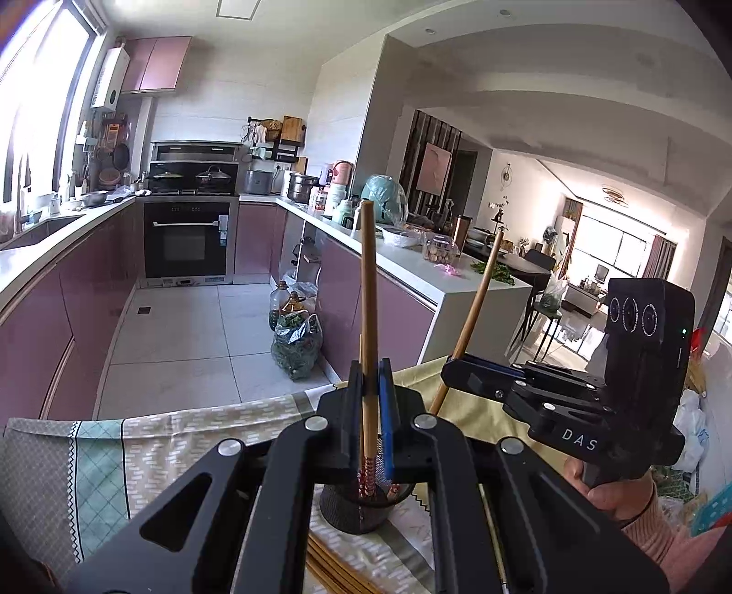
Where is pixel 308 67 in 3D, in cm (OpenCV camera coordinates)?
(-62.9, -239.5, 217.7)

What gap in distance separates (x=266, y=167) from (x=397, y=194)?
1.558 metres

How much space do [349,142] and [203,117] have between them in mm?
1546

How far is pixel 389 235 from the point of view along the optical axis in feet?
3.917

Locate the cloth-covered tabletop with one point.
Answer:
(92, 480)

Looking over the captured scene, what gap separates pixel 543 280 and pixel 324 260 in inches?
73.97

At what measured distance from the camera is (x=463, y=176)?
4.143 meters

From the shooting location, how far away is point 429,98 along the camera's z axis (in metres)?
2.637

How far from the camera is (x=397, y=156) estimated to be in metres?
3.244

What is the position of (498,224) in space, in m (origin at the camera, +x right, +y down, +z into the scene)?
(2.351, -1.297, 4.594)

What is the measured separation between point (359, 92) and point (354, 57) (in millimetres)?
475

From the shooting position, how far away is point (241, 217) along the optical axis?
211.2 cm

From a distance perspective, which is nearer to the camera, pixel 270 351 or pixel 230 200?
pixel 270 351

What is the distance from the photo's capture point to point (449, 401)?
1.567 feet

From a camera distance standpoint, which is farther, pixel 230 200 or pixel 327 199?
pixel 230 200

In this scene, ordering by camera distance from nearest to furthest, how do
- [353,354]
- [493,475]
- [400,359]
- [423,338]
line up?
[493,475] < [423,338] < [400,359] < [353,354]

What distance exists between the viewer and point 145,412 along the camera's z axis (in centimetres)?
94.2

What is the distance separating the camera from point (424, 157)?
3409 mm
